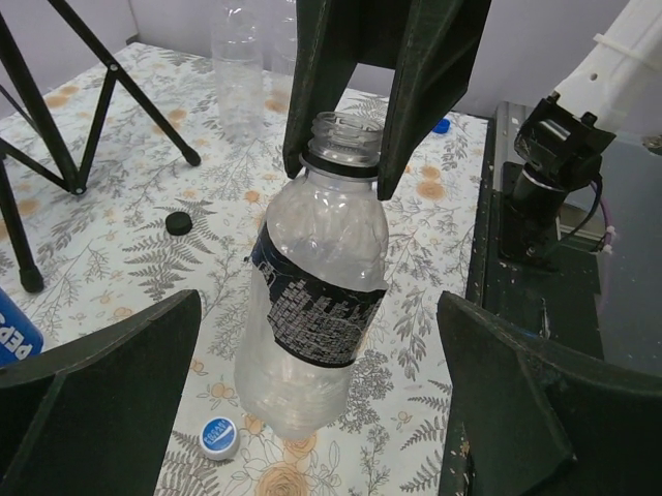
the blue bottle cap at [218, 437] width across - 30 mm
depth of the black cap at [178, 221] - 469 mm
